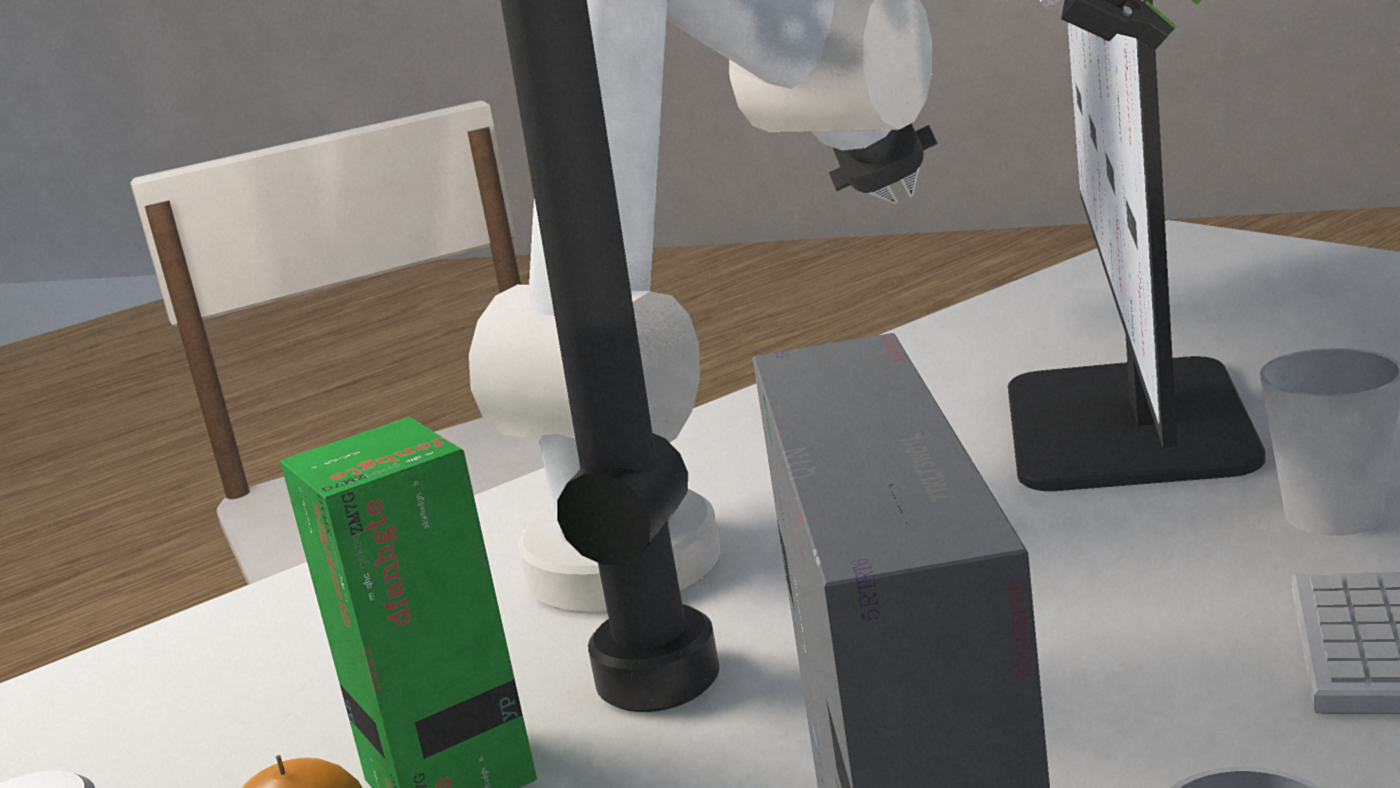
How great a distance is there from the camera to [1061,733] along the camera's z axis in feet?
2.74

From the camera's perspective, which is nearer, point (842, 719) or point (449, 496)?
point (842, 719)

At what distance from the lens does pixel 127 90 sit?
16.220 feet

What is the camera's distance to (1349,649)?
0.84 m

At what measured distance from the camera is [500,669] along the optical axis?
33.14 inches

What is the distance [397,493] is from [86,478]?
2.89m

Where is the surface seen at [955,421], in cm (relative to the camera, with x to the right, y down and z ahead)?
(20.2, 2.2, 125.6)

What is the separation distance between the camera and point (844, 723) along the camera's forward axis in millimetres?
426

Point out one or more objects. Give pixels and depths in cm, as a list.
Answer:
- monitor [1101,402]: 122.0 cm
- box [410,609]: 80.6 cm

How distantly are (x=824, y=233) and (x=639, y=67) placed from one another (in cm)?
334.2

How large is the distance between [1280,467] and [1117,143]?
8.99 inches

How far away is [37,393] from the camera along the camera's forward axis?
161.42 inches

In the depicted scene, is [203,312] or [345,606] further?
[203,312]

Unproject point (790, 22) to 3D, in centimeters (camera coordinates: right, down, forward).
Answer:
(6.2, -25.6, 109.3)

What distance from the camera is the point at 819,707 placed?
1.757ft

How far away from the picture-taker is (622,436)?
87.2 cm

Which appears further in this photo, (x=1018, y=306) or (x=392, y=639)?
(x=1018, y=306)

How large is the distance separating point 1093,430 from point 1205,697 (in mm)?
355
